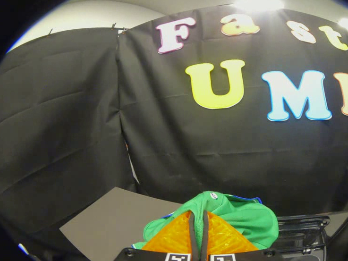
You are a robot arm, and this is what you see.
The camera's distance to the grey panel at (114, 225) comes out to 31.7 centimeters.
The grey panel at (114, 225) lies at a distance from point (248, 112) of about 79.9 centimeters.
Along the camera's viewing axis, point (95, 82) is 88.3 centimeters out.
Of point (100, 137) and point (248, 112), the camera is farther from point (100, 137).
Point (126, 110) appears at a camera distance of 98.2 centimeters.
The camera's distance to point (186, 110) comes out to 87.1 centimeters.
The depth of point (86, 169) is 80.9 centimeters.
